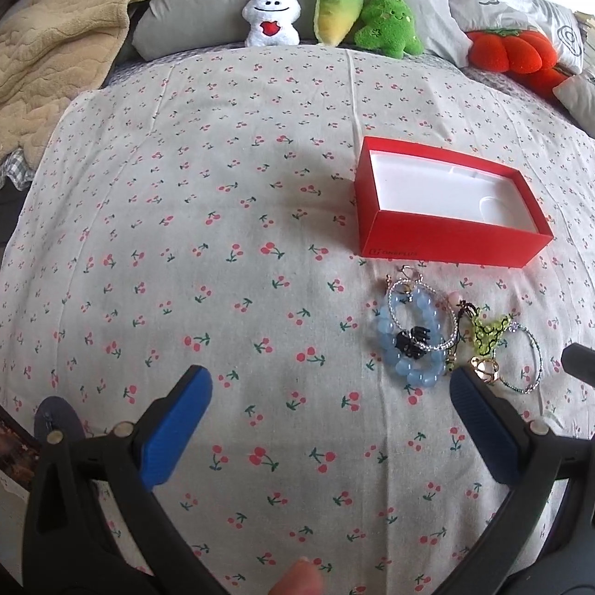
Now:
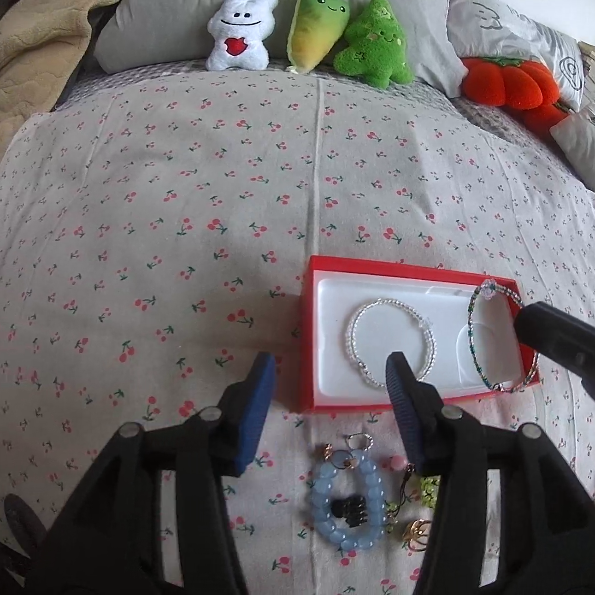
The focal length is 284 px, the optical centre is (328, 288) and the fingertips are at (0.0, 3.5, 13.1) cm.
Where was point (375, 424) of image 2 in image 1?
[425, 268]
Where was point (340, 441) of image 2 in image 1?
[398, 273]
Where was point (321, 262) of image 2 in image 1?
[373, 143]
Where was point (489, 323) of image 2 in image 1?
[502, 199]
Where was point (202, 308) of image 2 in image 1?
[279, 185]
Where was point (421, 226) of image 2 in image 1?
[441, 144]
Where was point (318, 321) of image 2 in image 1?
[374, 175]
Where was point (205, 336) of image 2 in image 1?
[283, 201]
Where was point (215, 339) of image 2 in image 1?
[291, 203]
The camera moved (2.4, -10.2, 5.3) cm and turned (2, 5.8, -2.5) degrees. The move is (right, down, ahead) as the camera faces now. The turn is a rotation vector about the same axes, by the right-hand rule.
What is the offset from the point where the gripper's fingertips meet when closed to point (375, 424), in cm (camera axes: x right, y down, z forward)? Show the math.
Same point in image 1: (425, 268)
Lens distortion: too large to triangulate
Depth: about 18.2 cm
Right of the camera: about 3.3 cm
Down from the camera: about 9.6 cm
From the fingertips = (right, down, depth) - fingertips = (3.3, 9.6, 18.2) - (0.0, 3.5, 13.1) = (3.3, 6.1, 5.1) cm
If I closed now, would that point be between the fingertips? no
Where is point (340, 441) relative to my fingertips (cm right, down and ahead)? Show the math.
Same point in image 1: (398, 273)
Lens distortion: too large to triangulate
Depth: about 17.2 cm
Right of the camera: about 0.8 cm
Down from the camera: about 10.3 cm
From the fingertips = (right, down, depth) - fingertips = (0.8, 10.3, 17.2) - (0.0, 3.5, 13.1) = (0.8, 6.8, 4.1) cm
If I closed now, would that point be between the fingertips? no
